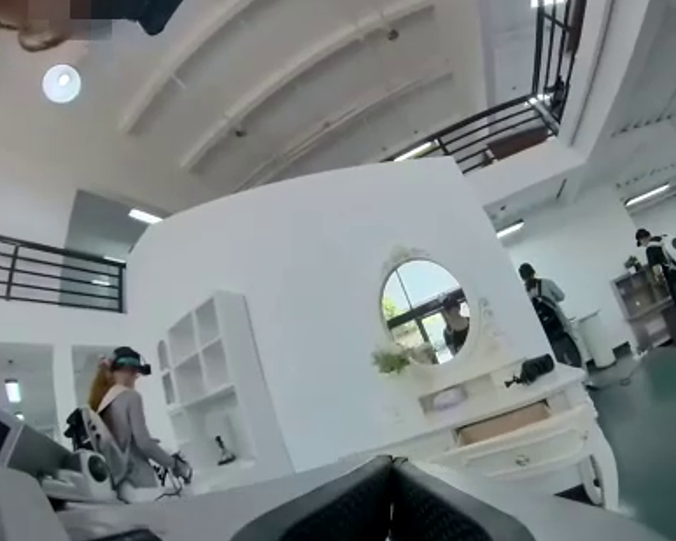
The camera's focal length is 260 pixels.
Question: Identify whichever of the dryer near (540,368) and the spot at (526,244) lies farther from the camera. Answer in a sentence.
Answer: Comparing the dryer near (540,368) with the spot at (526,244), the object at greater depth is the spot at (526,244).

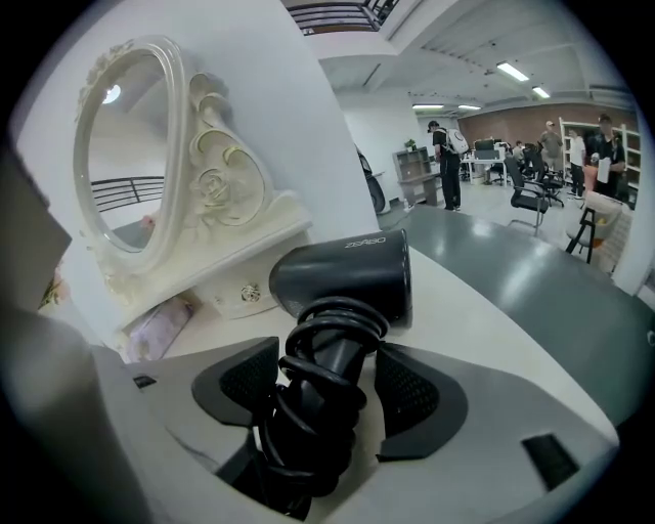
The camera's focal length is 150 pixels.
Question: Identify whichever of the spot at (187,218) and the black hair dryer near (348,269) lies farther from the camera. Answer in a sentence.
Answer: Comparing the spot at (187,218) with the black hair dryer near (348,269), the object at greater depth is the spot at (187,218).

